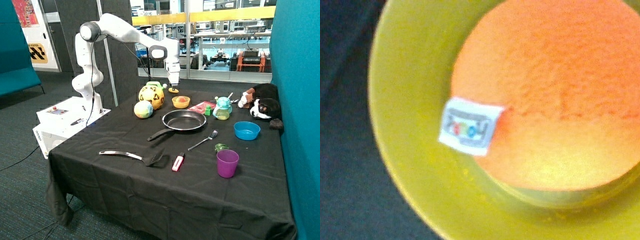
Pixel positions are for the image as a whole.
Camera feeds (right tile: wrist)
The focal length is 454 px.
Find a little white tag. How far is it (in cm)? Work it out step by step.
Pixel: (470, 125)
Opposite edges: (464, 152), (474, 103)
Apparent size = √((474 − 464)² + (152 − 103)²) = 50 px
Actual size ≈ 1.5 cm
Depth = focal length × actual size / apparent size = 454 × 1.5 / 50 = 13.6 cm
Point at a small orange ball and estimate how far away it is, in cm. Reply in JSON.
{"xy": [561, 97], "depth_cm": 12.3}
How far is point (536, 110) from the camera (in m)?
0.124
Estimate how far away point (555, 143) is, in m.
0.128
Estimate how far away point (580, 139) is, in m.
0.128
